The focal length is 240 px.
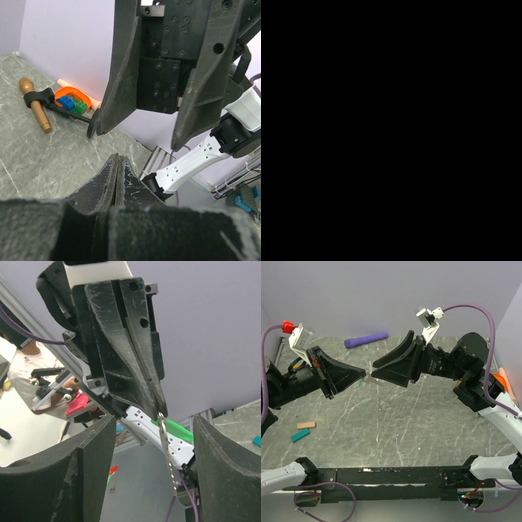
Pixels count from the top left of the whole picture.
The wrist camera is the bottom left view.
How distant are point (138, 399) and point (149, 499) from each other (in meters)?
0.641

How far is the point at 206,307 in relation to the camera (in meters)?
0.633

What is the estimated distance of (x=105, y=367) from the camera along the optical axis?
0.223 metres

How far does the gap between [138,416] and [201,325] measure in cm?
32.7

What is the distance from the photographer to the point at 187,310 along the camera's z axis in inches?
25.47

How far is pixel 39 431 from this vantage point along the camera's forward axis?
299.7 cm

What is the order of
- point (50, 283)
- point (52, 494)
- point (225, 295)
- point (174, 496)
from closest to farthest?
point (52, 494) → point (50, 283) → point (225, 295) → point (174, 496)

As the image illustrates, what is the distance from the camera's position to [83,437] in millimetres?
106

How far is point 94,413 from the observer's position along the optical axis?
1.540 metres

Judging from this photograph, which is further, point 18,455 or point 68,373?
point 18,455

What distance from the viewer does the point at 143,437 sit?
953mm

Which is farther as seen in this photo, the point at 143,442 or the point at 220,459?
the point at 143,442

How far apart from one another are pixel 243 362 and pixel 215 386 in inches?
4.92

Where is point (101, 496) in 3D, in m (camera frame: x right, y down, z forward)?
(-0.014, 0.052, 0.120)

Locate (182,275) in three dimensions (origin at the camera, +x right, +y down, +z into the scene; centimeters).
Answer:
(13.6, -30.1, 59.5)

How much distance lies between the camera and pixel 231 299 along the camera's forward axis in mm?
609

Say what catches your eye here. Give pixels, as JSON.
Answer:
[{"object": "small bright-green key", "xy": [179, 428]}, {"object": "thin silver keyring", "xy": [167, 453]}]

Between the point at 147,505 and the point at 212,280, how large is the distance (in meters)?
0.678
